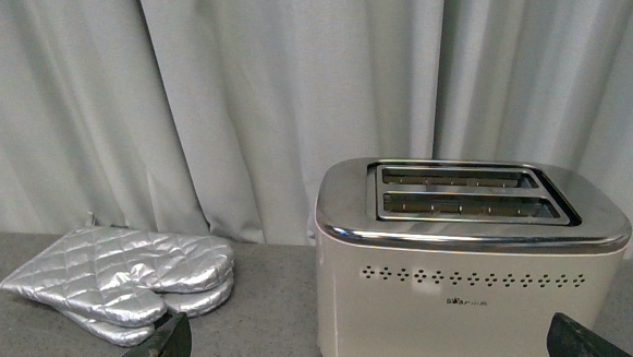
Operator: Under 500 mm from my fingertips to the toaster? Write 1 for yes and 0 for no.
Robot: 1
